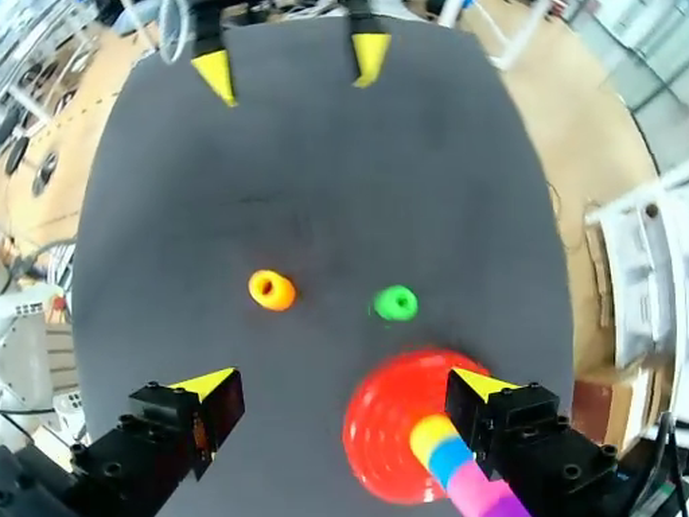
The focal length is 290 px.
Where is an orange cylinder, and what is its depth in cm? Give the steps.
Position in the image: (272, 290)
Edges: (264, 306), (279, 274)
Span in pixels = sqrt((279 - 264)^2 + (306 - 274)^2) = 35 px
True span: about 2.8 cm
Depth = focal length * true span / span in pixels = 290 * 2.8 / 35 = 23.2 cm
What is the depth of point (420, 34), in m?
0.332
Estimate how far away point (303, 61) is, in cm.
31.2
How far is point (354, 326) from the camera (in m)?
0.269
